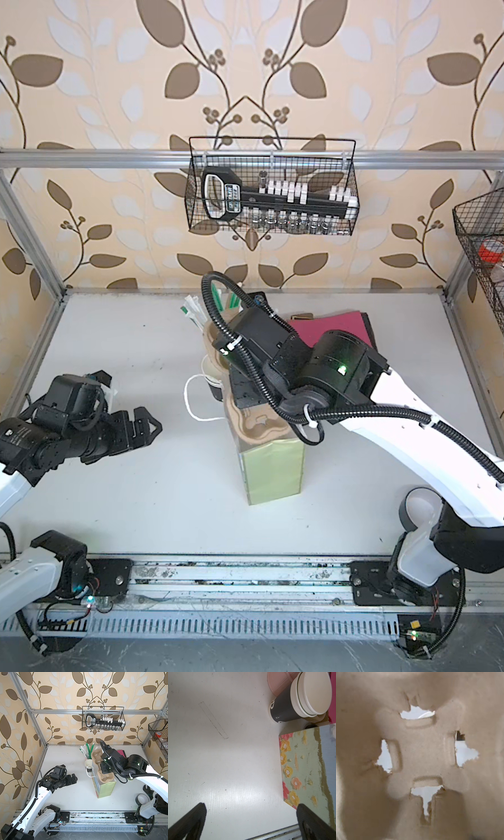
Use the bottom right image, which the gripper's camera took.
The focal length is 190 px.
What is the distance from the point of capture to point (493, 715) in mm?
74

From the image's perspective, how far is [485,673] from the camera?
0.226 ft

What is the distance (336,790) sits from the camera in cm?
7.7

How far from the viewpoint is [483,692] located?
0.074m
